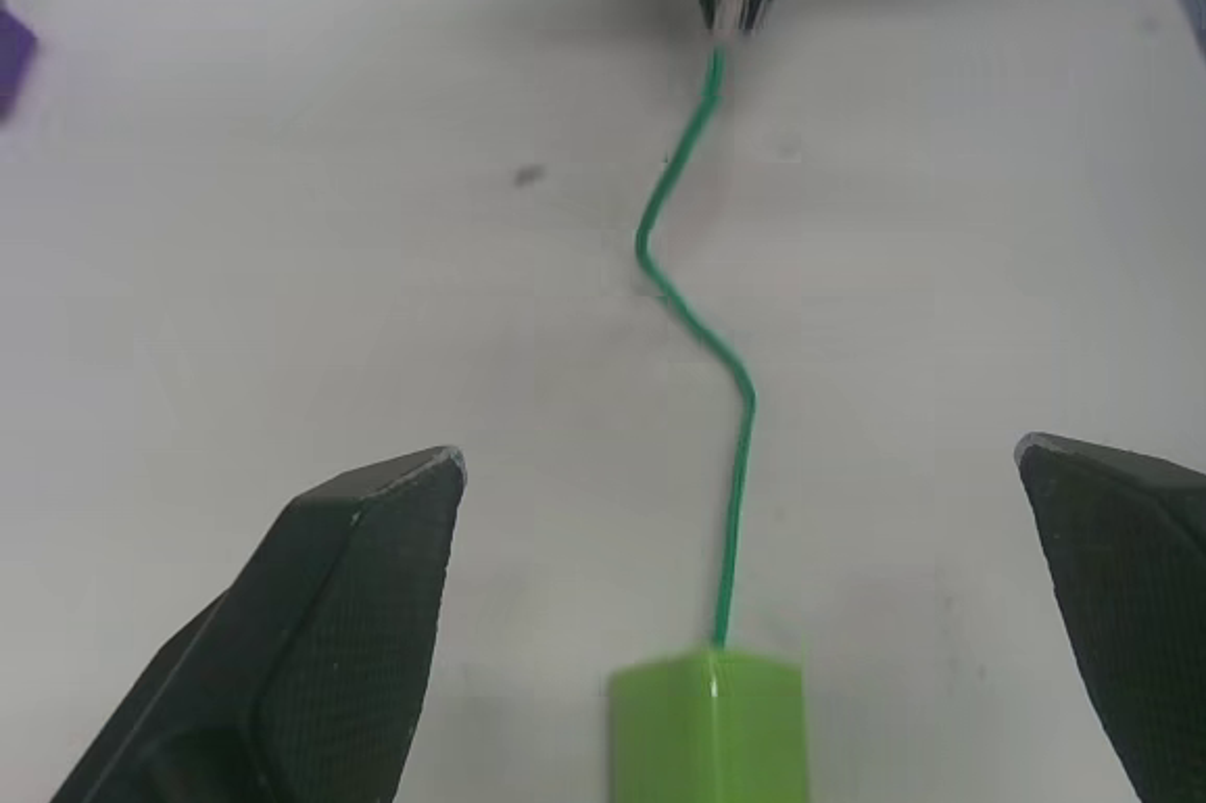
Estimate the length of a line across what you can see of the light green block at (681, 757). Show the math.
True span ≈ 3.1 cm
Opposite edges: (614, 760), (805, 754)
Apparent span = sqrt((805 - 614)^2 + (760 - 754)^2) = 191 px
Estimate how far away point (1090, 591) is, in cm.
8.6
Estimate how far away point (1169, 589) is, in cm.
7.1
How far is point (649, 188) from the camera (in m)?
0.183
